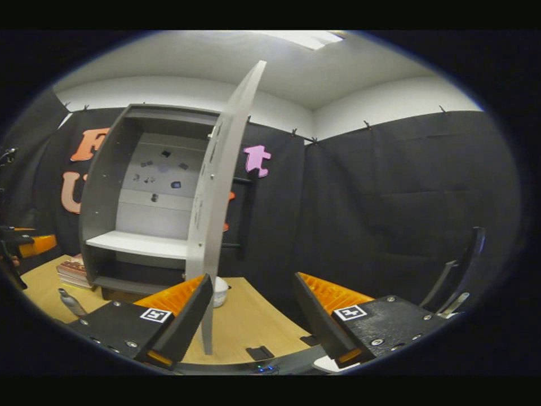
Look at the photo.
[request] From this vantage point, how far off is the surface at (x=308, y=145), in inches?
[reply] I'd say 51.6in.
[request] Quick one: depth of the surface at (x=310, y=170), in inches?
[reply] The depth is 48.3in.
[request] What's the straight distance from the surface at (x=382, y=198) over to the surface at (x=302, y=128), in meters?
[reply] Straight line: 1.495m.
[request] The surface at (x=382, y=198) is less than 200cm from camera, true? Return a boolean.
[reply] true
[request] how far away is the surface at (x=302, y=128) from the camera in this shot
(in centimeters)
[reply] 195.6cm from the camera.
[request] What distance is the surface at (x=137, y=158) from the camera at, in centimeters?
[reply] 71.8cm.
